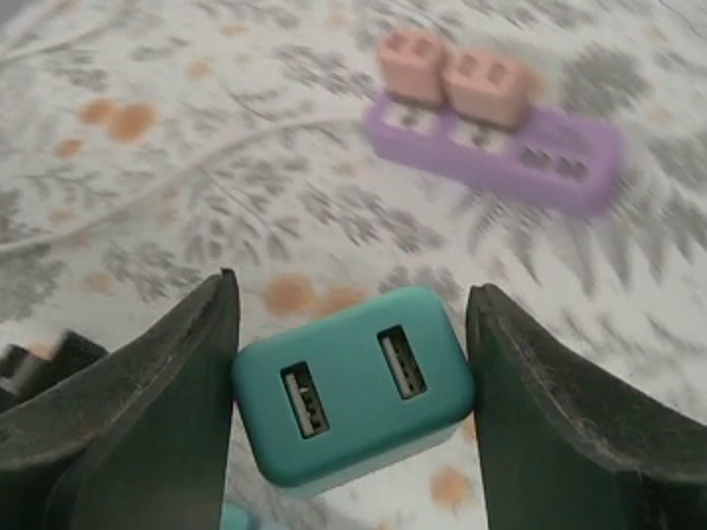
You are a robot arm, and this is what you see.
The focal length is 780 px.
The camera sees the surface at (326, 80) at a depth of 56.9 centimeters.
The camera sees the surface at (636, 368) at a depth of 40.1 centimeters.
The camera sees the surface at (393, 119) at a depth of 49.1 centimeters.
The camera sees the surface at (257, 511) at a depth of 42.1 centimeters.
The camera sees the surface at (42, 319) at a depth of 52.9 centimeters.
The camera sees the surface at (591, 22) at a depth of 52.6 centimeters.
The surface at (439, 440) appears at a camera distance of 14.1 centimeters.
